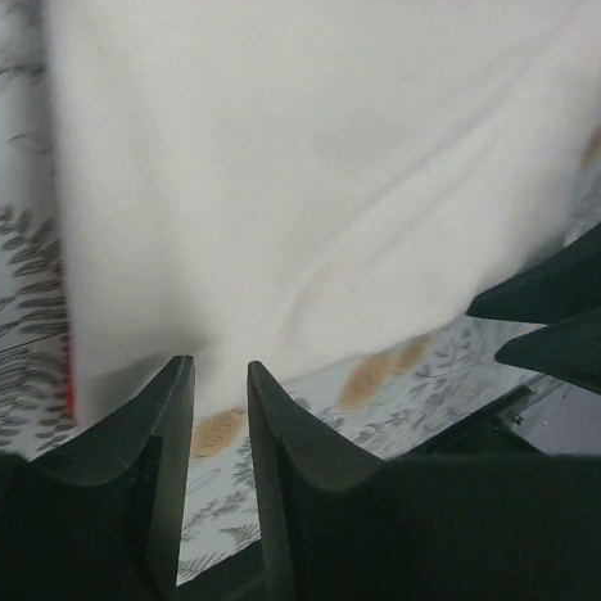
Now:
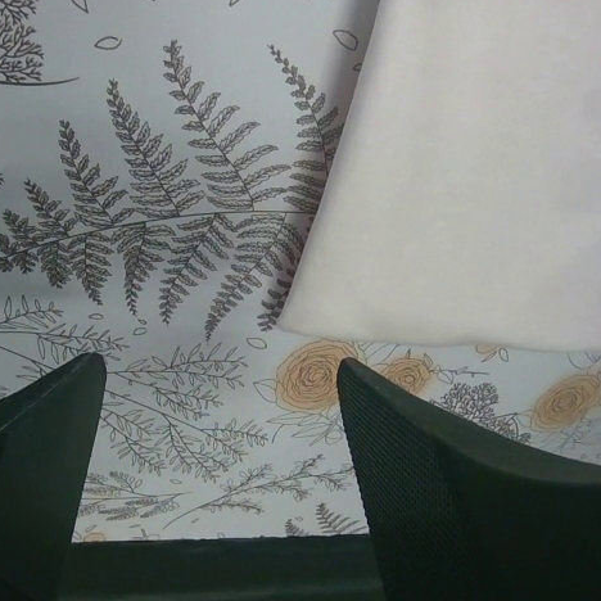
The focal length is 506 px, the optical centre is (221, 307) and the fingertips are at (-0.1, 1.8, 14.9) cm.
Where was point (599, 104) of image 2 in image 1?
[329, 142]
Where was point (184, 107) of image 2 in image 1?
out of view
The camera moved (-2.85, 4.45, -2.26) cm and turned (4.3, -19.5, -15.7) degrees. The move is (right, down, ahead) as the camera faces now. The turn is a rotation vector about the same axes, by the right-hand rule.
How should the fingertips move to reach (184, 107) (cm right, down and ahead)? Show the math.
In image 1: out of view, so can't triangulate
Depth ≈ 14.6 cm
Right of the camera = (x − centre x) × depth ÷ focal length = (184 − 221) × 14.6 ÷ 506 = -1.1 cm
Down from the camera = (y − centre y) × depth ÷ focal length = (107 − 307) × 14.6 ÷ 506 = -5.8 cm
Offset = (right, down, depth) − fingertips = (-1.1, -5.8, 14.6) − (-0.1, 1.8, 14.9) = (-1.0, -7.6, -0.3) cm
Would the fingertips close on that exact spot? no
